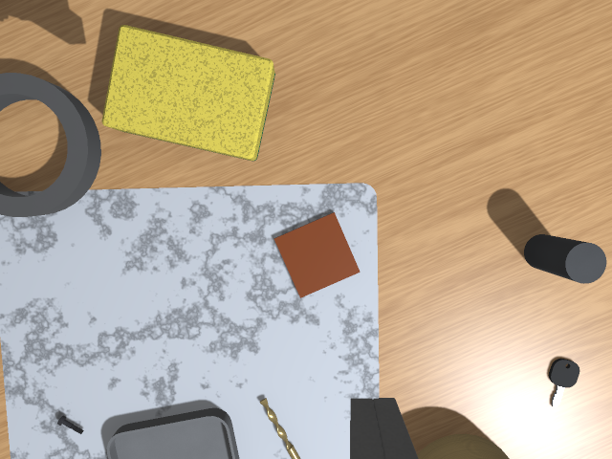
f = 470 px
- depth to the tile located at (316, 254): 0.379 meters.
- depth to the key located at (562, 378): 0.394 meters.
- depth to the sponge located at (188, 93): 0.337 meters.
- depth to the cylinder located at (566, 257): 0.327 meters.
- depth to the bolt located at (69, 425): 0.386 meters.
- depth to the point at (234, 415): 0.394 meters.
